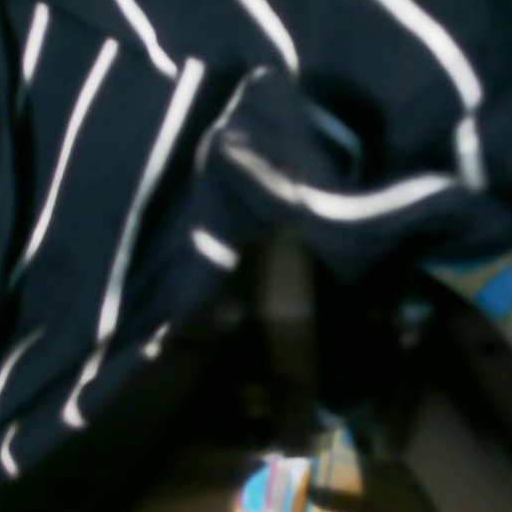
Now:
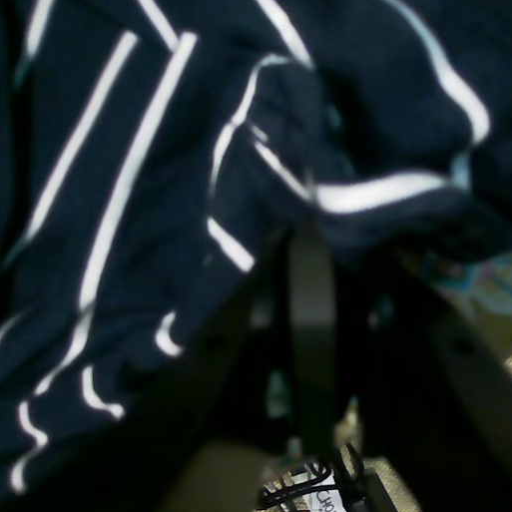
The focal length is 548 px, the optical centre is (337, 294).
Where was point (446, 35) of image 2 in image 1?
moved
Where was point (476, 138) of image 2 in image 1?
moved
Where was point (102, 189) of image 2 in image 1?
moved
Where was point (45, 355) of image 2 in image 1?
moved
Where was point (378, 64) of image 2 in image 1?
moved
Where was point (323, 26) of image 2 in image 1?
moved
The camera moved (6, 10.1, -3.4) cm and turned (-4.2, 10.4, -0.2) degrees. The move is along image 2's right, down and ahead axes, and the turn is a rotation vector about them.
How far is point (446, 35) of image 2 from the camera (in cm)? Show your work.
Same point in image 1: it moved, so can't triangulate
Depth by eye ≈ 11.0 cm
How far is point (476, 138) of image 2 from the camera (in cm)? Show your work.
Same point in image 1: it moved, so can't triangulate
Depth by eye ≈ 10.8 cm
